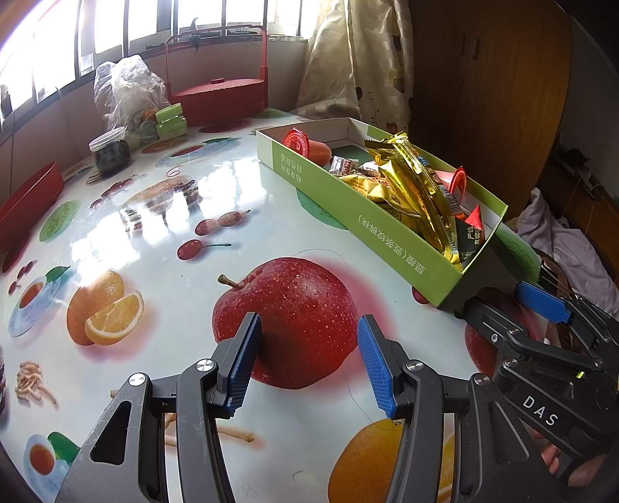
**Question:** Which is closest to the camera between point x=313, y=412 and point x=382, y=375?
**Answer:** Point x=382, y=375.

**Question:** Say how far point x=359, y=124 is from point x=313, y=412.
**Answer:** 331 mm.

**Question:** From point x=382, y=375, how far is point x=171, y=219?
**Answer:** 198 mm.

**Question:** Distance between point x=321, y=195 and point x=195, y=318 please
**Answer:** 133 mm.

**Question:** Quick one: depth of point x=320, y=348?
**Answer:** 120 mm.

